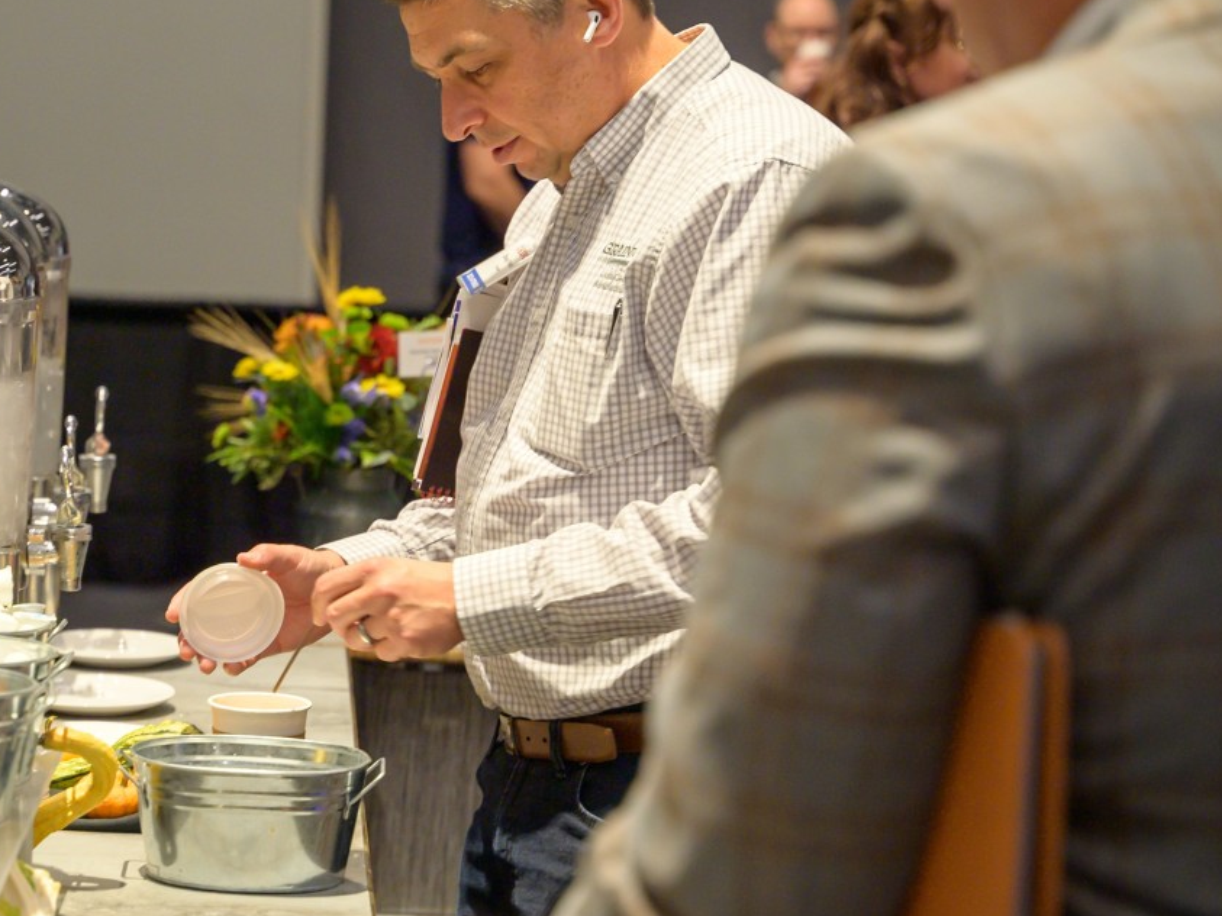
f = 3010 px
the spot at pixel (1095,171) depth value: 1.60 m
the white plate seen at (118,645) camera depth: 3.44 m
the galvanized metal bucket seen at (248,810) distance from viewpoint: 2.39 m
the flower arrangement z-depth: 4.04 m
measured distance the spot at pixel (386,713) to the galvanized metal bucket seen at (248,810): 1.47 m
